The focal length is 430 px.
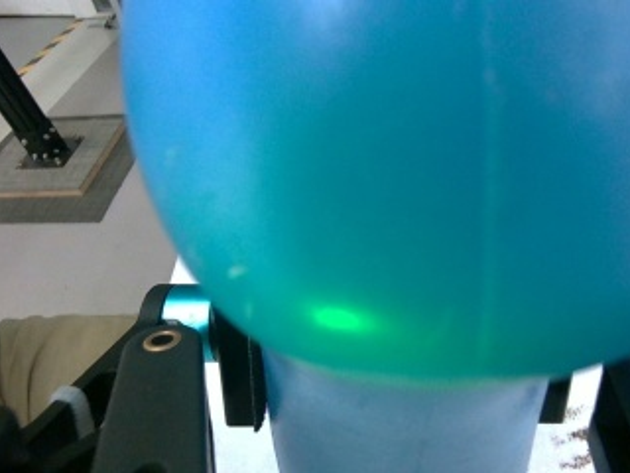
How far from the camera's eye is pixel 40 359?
392mm

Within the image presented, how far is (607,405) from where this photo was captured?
69 millimetres

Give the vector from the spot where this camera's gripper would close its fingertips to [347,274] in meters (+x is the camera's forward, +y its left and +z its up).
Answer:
(-0.059, 0.010, 0.002)

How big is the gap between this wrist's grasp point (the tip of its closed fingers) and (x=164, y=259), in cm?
120.2

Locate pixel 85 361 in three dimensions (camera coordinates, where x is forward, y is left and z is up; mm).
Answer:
(394, 207, -113)

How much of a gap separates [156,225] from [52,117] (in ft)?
3.08

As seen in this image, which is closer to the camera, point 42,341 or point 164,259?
point 42,341

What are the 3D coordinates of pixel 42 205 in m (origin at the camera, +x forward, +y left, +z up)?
(1.461, 0.909, 0.102)

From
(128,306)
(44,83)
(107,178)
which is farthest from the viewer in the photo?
(44,83)

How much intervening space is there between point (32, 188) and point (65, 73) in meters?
0.97

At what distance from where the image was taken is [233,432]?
23.0 cm

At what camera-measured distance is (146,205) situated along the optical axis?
4.589 feet

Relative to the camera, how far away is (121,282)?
1.19m

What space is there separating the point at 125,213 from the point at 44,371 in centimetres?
108.2

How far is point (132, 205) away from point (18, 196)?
1.425 feet

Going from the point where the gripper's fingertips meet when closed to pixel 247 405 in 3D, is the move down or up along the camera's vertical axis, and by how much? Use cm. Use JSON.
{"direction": "down", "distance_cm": 2.9}

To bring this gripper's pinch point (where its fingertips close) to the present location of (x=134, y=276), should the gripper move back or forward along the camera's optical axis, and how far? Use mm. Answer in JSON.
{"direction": "forward", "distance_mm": 1084}

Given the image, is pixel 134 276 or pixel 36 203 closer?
pixel 134 276

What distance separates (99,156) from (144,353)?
172.7 cm

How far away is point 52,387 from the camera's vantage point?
0.38m

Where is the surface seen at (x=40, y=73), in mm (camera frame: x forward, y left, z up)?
(2197, 1378, 817)

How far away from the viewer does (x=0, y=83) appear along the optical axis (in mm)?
1368

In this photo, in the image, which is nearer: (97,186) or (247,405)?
(247,405)

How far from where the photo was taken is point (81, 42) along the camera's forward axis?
2457 millimetres

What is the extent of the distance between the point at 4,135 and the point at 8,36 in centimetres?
127.3

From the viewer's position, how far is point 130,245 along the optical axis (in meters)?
1.28

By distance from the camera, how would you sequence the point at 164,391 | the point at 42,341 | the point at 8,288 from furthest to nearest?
the point at 8,288
the point at 42,341
the point at 164,391
